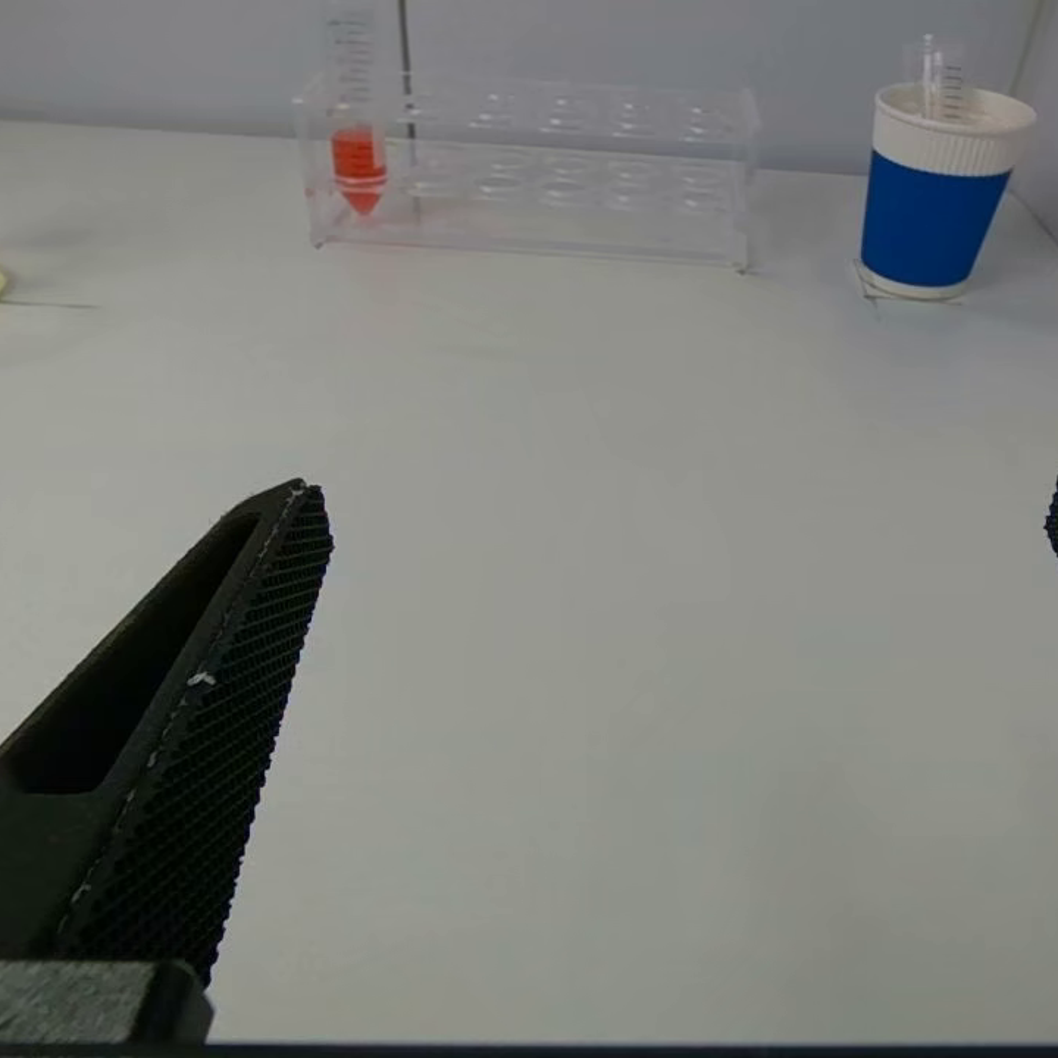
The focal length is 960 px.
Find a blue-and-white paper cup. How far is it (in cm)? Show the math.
Pixel: (944, 159)
Edge pixels: (936, 297), (954, 122)
Apparent size = sqrt((954 - 936)^2 + (297 - 122)^2) = 176 px
Physical size ≈ 8.8 cm
Depth = focal length * physical size / apparent size = 960 * 8.8 / 176 = 48.0 cm
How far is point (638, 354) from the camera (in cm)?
43.9
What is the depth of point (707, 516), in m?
0.350
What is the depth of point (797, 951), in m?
0.223
